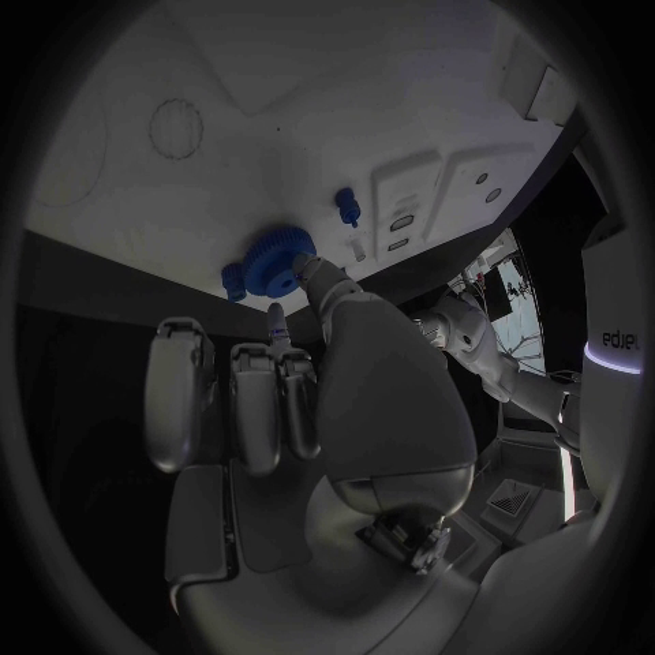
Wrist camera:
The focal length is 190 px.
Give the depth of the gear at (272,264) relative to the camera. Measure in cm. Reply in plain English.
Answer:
The gear at (272,264) is at a depth of 13.1 cm.
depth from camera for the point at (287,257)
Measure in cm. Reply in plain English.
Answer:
The distance between the lens and the point at (287,257) is 13.1 cm.
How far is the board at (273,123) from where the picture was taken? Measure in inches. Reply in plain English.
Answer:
Measured from the camera, the board at (273,123) is 2.3 in away.
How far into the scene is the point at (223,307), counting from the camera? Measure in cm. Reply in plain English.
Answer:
The camera sees the point at (223,307) at a depth of 19.7 cm.
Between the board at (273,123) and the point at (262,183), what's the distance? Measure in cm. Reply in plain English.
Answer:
The distance of the board at (273,123) from the point at (262,183) is about 3.0 cm.
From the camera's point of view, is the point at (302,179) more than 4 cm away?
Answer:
yes
